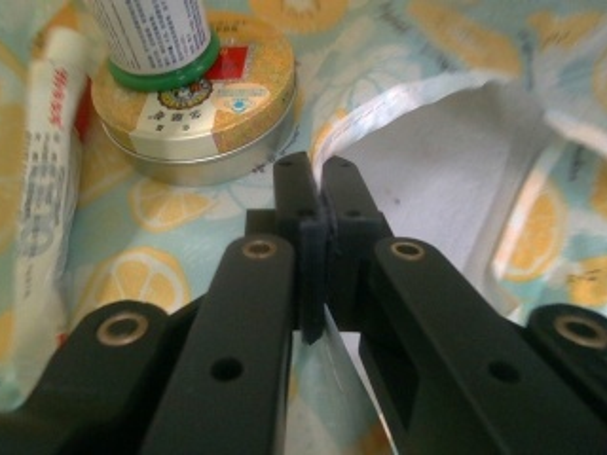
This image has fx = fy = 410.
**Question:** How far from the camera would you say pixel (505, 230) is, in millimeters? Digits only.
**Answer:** 190

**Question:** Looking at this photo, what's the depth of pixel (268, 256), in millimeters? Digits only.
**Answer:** 74

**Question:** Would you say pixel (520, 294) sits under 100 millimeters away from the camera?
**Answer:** Nope

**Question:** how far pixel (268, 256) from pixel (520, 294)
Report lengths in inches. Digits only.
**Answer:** 5.7

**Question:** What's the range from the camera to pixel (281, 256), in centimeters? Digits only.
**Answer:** 7.4

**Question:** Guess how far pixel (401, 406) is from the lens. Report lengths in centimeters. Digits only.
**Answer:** 7.0

